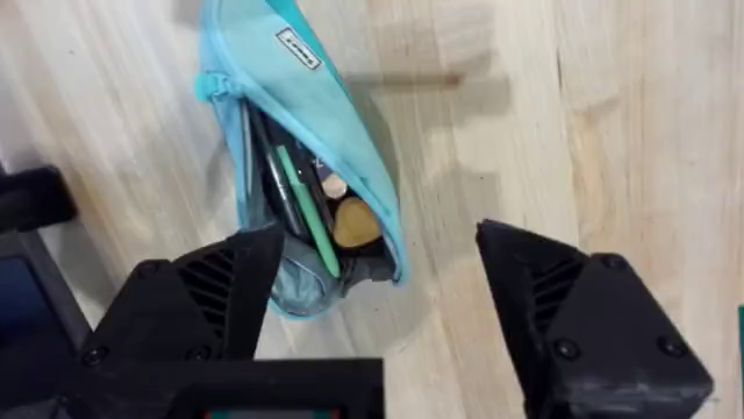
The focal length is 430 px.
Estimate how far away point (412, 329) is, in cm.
40.2
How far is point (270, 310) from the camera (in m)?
0.39
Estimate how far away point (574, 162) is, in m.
0.36
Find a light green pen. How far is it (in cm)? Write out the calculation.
Location: (307, 210)
Edges: (282, 146), (337, 278)
Apparent size = √((337 − 282)² + (278 − 146)²) = 143 px
Real size ≈ 11.1 cm
Distance = focal length × real size ÷ apparent size = 430 × 11.1 ÷ 143 = 33.4 cm
